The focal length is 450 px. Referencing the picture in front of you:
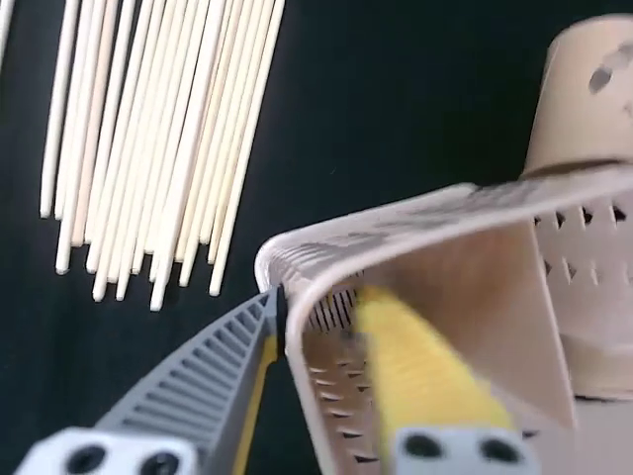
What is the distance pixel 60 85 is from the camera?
0.239m

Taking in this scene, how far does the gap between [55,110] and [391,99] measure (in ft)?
0.607

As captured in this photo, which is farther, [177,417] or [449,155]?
[449,155]

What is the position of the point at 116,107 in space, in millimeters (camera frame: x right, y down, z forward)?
(-103, -67, 245)

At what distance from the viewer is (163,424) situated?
8.2 cm

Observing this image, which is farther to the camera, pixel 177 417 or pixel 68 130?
pixel 68 130

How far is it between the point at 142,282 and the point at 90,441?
0.179 metres

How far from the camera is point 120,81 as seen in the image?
0.802ft

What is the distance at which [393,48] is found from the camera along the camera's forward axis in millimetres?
266

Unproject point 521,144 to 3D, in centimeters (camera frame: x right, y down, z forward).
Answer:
(13.2, -5.3, 27.5)

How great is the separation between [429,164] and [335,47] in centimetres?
8.8

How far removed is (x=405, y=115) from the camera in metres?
0.266

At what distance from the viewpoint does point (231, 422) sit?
8.7 cm

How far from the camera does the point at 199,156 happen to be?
9.76 inches

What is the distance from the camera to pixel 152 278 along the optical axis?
243 mm

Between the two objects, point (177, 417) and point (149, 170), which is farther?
point (149, 170)

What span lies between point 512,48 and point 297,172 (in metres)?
0.153

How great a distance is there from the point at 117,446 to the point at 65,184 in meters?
0.202

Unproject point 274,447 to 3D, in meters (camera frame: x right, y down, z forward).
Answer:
(-0.017, 0.121, 0.253)

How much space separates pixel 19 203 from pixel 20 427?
0.118 meters

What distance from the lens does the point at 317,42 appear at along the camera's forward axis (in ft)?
0.855
